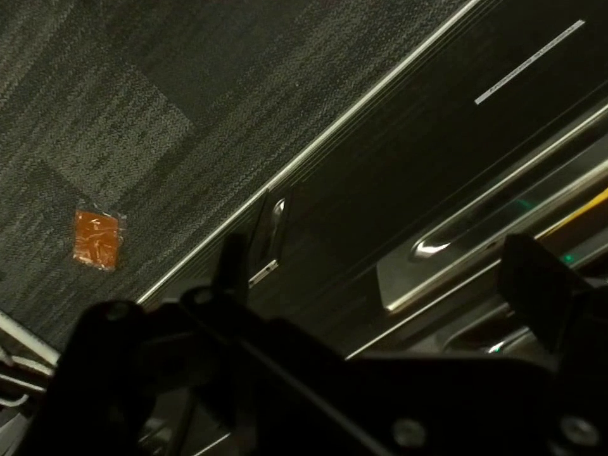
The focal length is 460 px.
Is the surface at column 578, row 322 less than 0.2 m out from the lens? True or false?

true

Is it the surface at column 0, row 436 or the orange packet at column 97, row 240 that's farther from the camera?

My answer is the surface at column 0, row 436.

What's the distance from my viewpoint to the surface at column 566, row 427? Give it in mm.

Depth: 69 mm.

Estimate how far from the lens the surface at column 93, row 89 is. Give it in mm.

Its depth is about 970 mm.

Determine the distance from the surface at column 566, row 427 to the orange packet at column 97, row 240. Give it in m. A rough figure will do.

Just about 1.21 m.

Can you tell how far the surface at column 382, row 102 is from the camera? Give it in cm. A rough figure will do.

Roughly 95 cm.

